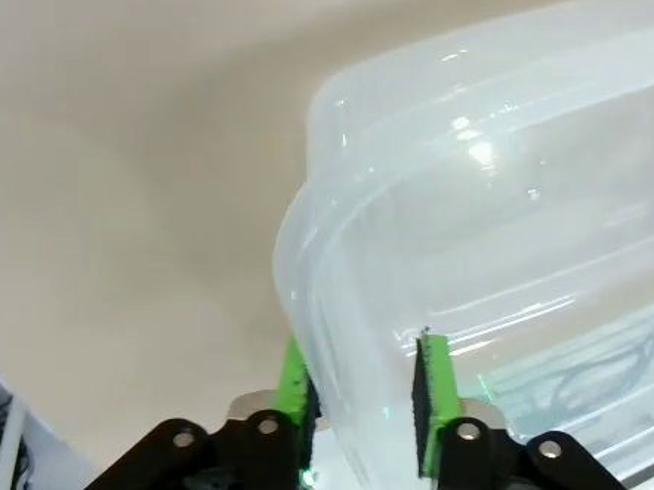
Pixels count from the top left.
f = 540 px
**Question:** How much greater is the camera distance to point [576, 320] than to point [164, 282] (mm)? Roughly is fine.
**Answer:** 60

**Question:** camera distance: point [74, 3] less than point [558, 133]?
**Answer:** Yes

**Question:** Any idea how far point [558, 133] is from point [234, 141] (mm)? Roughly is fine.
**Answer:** 140

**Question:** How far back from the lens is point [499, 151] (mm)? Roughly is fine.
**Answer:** 220

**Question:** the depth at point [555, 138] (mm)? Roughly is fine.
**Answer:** 220

